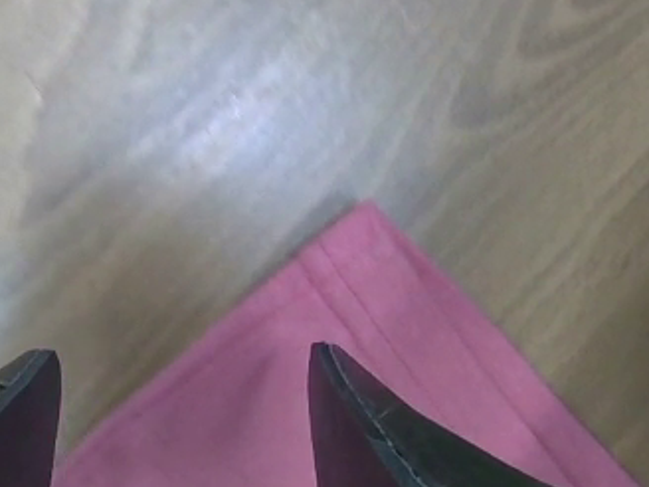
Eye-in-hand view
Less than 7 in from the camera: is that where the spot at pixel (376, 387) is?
Yes
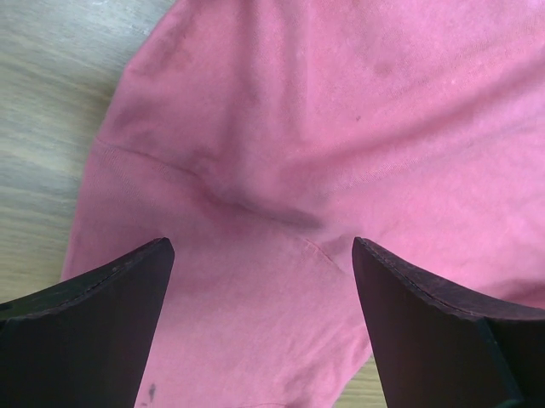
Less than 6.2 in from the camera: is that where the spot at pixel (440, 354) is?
Yes
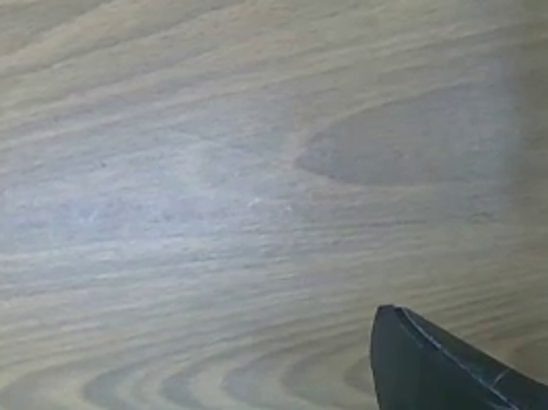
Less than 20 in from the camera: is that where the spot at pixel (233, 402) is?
Yes
